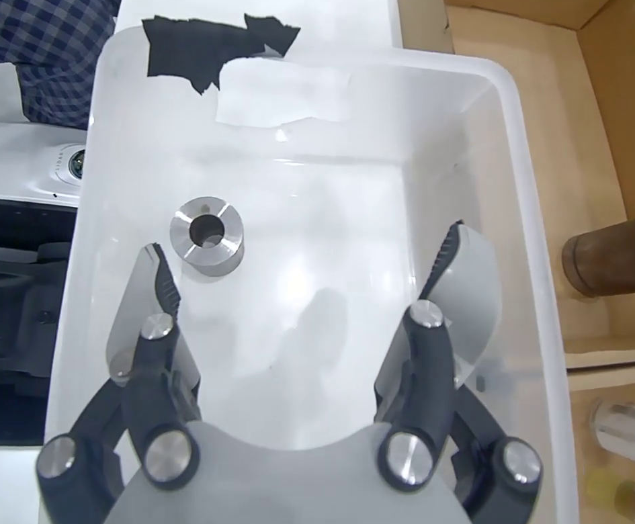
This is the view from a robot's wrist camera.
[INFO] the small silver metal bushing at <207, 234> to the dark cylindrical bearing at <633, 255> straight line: 0.270 meters.
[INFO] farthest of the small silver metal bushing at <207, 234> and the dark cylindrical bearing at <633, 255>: The dark cylindrical bearing.
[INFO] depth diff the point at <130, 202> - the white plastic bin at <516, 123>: 0.052 meters.
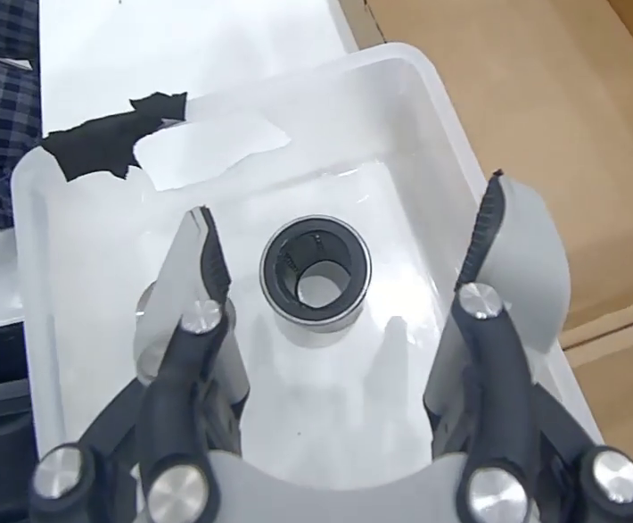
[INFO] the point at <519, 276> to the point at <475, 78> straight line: 0.243 meters.
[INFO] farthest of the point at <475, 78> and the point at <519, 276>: The point at <475, 78>.
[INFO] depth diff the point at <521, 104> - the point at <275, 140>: 0.045 meters.
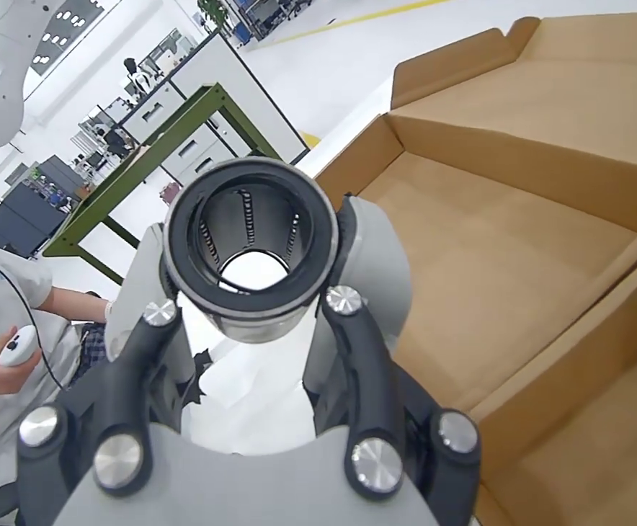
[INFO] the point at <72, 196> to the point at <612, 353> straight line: 6.308 meters.
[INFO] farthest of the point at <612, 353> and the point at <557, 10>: The point at <557, 10>.
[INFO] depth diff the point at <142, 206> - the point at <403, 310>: 3.671 meters.
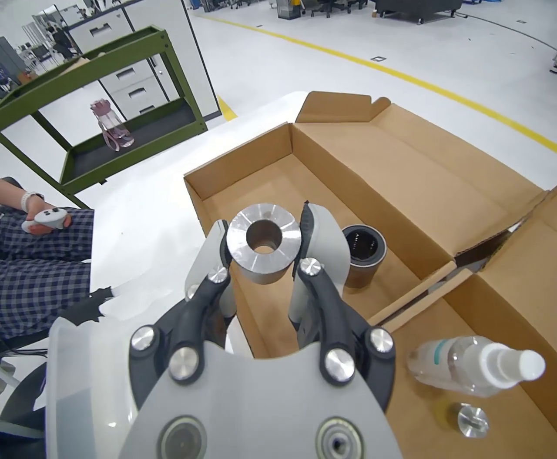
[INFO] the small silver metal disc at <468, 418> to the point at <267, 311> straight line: 0.209 meters.
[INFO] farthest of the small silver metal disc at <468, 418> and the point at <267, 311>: The point at <267, 311>.
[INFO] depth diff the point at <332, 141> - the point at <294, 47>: -2.166 meters.
